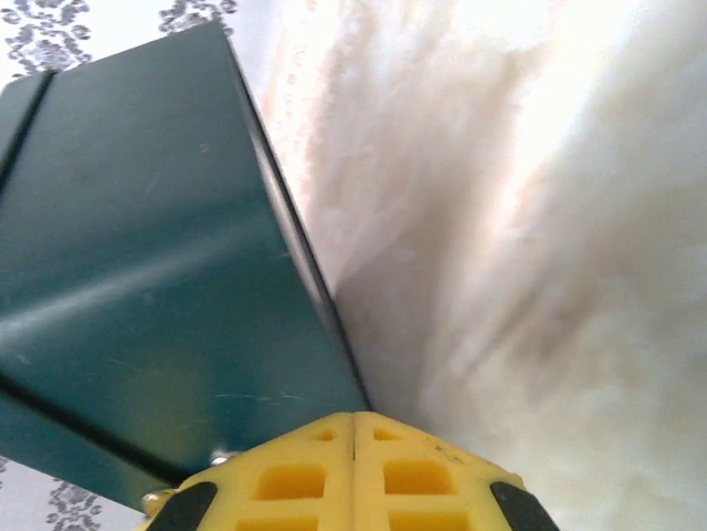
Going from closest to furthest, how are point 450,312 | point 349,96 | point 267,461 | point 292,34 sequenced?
point 267,461 < point 450,312 < point 349,96 < point 292,34

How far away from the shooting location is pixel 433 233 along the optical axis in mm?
180

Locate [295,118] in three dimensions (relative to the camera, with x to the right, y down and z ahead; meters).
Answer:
(-0.048, -0.125, 0.359)

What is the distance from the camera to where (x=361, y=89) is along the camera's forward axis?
9.70 inches

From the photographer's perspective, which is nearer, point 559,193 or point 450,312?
point 559,193

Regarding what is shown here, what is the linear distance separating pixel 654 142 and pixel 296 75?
0.316 metres

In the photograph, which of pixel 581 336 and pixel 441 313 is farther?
pixel 441 313

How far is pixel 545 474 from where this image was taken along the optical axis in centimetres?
12.6

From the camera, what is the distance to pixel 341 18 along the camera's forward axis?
0.907ft

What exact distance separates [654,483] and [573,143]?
8.8cm

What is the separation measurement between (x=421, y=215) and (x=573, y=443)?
0.105 m

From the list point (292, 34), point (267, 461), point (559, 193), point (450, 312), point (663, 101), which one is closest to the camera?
point (267, 461)

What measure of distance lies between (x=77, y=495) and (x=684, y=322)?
2.756 ft

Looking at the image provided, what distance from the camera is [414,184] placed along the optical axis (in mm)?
195

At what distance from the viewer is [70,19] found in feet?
1.357

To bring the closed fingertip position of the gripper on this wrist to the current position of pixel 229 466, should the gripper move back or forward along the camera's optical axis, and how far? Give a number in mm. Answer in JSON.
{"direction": "back", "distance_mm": 24}

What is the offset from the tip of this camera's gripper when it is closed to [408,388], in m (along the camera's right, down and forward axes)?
(0.024, 0.018, 0.101)

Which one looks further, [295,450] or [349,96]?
[349,96]

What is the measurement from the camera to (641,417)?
4.02 inches

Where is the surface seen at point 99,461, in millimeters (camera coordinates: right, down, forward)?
(-48, 36, 81)

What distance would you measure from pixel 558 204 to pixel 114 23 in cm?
47.8

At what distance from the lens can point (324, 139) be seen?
299mm

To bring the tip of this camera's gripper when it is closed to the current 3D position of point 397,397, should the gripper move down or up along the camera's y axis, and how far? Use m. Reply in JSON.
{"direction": "down", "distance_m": 0.024}

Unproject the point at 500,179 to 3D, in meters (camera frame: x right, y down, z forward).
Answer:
(0.050, -0.030, 0.146)

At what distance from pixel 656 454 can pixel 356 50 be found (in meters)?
0.243

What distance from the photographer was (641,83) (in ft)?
0.343

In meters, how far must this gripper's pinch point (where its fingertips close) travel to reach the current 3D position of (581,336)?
0.068
